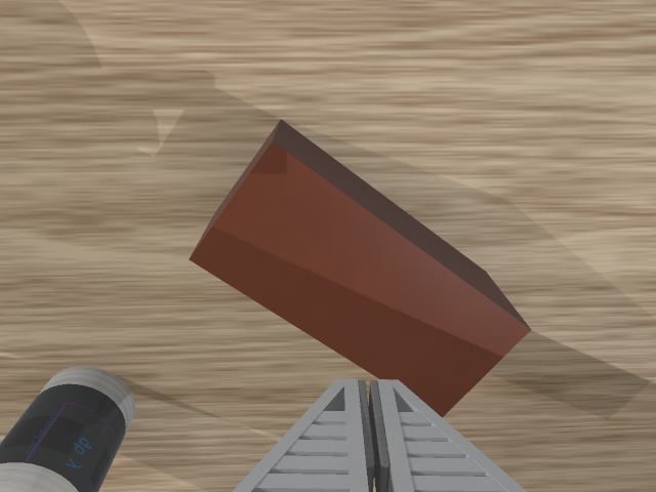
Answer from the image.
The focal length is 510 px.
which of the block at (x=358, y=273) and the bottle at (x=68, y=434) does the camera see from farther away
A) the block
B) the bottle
B)
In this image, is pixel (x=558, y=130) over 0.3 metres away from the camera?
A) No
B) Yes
A)
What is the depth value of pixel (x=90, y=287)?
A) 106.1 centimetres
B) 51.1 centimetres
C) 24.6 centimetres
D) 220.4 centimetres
C)
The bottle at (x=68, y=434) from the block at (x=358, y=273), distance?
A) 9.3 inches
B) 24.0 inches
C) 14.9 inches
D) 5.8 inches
D)
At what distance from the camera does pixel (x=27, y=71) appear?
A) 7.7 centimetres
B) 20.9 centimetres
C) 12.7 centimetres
B)
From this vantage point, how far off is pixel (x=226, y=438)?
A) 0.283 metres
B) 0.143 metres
A)
